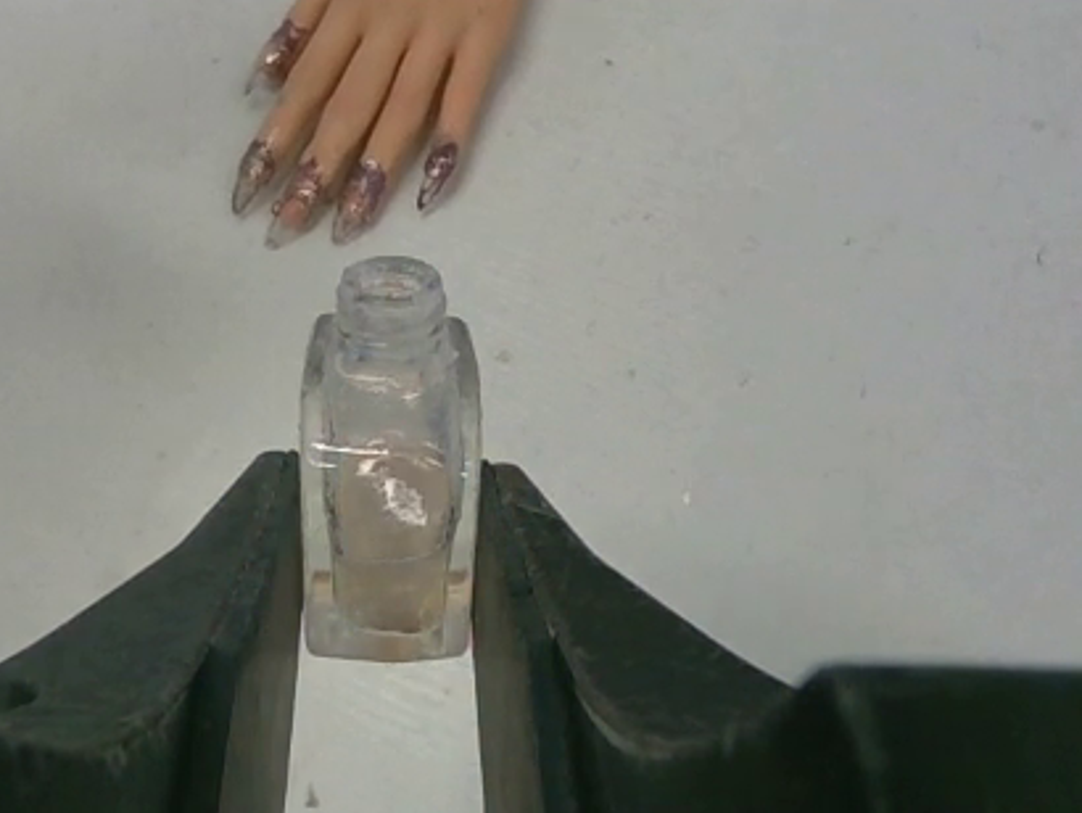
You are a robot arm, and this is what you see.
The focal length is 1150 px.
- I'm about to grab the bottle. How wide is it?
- about 0.8 in
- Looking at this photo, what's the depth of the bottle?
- about 4.9 in
